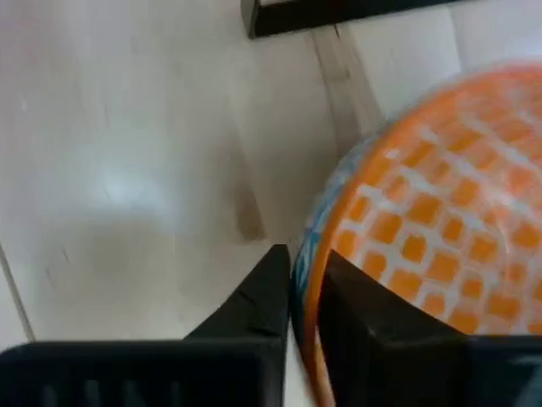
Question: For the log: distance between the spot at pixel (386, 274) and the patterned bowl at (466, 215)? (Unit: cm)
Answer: about 3.9 centimeters

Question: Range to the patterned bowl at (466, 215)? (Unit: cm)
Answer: about 13.7 centimeters

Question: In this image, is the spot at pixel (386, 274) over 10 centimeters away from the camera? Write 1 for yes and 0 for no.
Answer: 1

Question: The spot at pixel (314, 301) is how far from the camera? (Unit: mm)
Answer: about 87 millimeters

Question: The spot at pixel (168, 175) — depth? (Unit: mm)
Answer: about 125 millimeters

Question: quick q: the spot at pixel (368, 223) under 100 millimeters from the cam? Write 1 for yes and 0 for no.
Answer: 0

